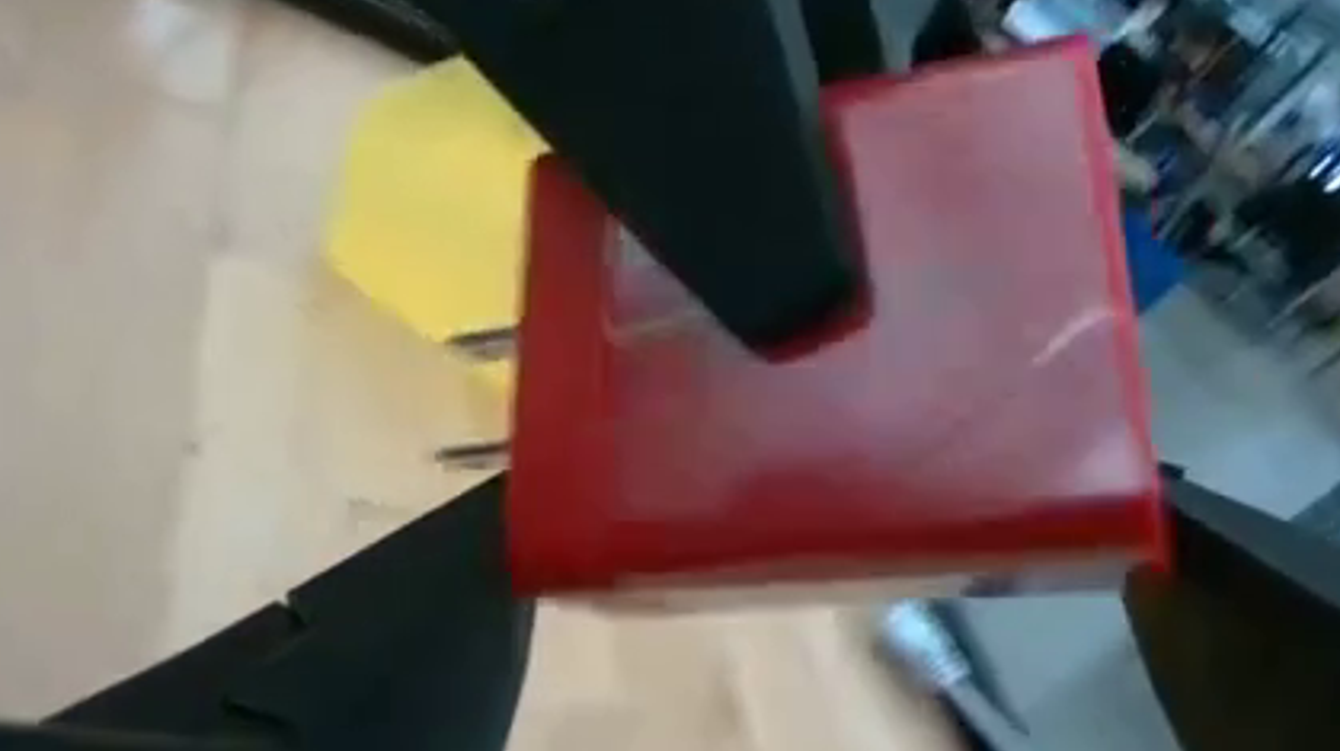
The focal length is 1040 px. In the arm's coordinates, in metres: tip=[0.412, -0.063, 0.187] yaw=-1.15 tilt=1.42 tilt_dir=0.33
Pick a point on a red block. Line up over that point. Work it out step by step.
Red block: pixel (925, 445)
Going straight down, the gripper lands at: (821, 509)
Gap right in the image ≈ -0.006 m (as if seen from straight overhead; perspective puts the point's pixel right of the landing spot)
Gap up in the image ≈ -0.016 m (as if seen from straight overhead; perspective puts the point's pixel above the landing spot)
Image right, in the arm's axes = (cos(yaw), sin(yaw)) = (cos(-1.15), sin(-1.15)) = (0.408, -0.913)
Image up, in the arm's axes = (-sin(yaw), cos(yaw)) = (0.913, 0.408)
Move = gap right × image right + gap up × image up = -0.006 × (0.408, -0.913) + (-0.016) × (0.913, 0.408) = (-0.017, -0.001) m
Goal = tip + move = (0.412, -0.063) + (-0.017, -0.001) = (0.395, -0.064) m
Length of the move = √((-0.017)² + (-0.001)²) = 0.017 m
Lined up before moving (within 0.02 m)? 0.017 < 0.02, so yes
